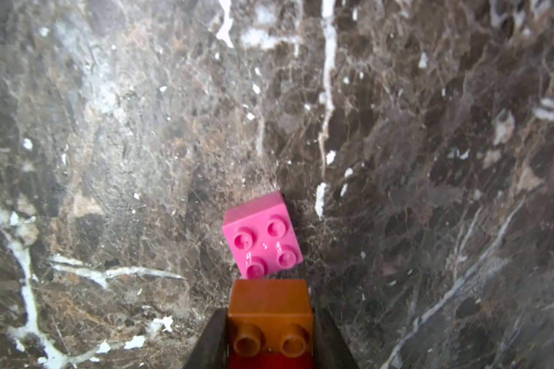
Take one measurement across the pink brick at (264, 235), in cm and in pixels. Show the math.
Real size ~ 3.1 cm
Endpoints: (229, 248), (292, 226)
Size in the image = sqrt((292 - 229)**2 + (248 - 226)**2) = 67 px
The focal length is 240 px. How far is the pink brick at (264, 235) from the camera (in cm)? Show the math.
Distance = focal length * real size / size in the image = 240 * 3.1 / 67 = 11.1 cm
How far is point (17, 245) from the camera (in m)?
0.130
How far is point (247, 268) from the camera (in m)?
0.116
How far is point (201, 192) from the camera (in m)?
0.128
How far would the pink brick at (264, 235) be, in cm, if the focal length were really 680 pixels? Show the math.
Distance = focal length * real size / size in the image = 680 * 3.1 / 67 = 31.5 cm
